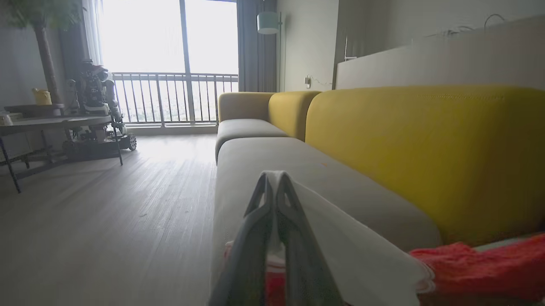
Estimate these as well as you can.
How far away from the viewer does the spot at pixel (202, 169) sit (meters)? Number only. 1.86
How far away from the viewer does the spot at pixel (44, 186) sit (meters)? Number only. 1.45
How far away from the viewer does the spot at pixel (187, 133) sit (meters)? Number only. 3.50
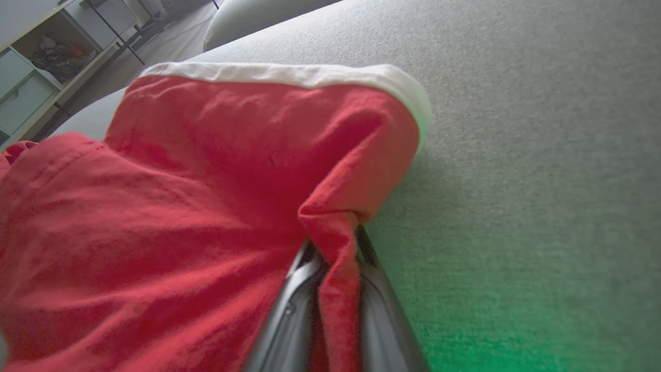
How far away from the viewer does the spot at pixel (563, 39) sit (meters)? Number only. 0.13
How far away from the viewer does the spot at pixel (314, 114) sit (meters)? Number only. 0.10
How far away from the viewer does the spot at pixel (266, 196) sit (meters)? Number only. 0.11
